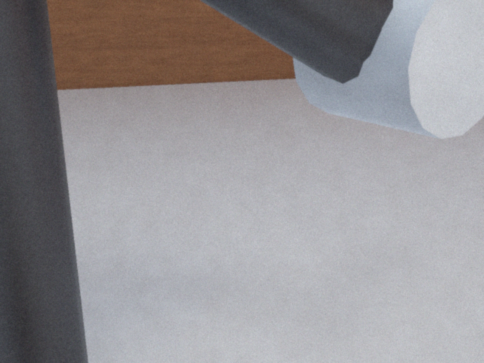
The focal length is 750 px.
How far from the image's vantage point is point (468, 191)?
4.975ft

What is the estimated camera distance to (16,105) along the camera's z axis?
36.9cm

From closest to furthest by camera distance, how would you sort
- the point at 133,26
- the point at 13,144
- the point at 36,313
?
the point at 13,144
the point at 36,313
the point at 133,26

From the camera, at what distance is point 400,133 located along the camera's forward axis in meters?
2.062

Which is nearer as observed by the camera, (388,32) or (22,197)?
(22,197)

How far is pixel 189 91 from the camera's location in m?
2.696

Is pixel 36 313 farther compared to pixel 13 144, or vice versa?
pixel 36 313

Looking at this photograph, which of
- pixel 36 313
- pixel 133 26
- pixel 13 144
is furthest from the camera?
pixel 133 26

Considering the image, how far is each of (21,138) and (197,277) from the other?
27.66 inches

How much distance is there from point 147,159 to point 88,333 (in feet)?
2.814

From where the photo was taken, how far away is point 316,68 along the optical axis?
44.4 cm

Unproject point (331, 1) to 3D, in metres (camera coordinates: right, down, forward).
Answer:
(0.049, -0.097, 0.405)

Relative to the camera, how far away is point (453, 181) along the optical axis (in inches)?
62.70

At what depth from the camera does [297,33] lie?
16.33 inches

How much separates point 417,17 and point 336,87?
0.070 meters

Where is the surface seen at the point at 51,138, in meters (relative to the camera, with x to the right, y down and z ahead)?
(-0.100, -0.022, 0.391)

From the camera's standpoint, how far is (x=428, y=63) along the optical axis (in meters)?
0.413

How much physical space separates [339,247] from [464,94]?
0.764m

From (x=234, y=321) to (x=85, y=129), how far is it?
47.05 inches

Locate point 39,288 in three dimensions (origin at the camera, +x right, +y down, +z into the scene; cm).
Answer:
(-10.8, 5.7, 40.0)

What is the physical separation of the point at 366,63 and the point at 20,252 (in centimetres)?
21.7

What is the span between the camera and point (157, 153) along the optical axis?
176.2cm

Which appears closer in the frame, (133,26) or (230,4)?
(230,4)
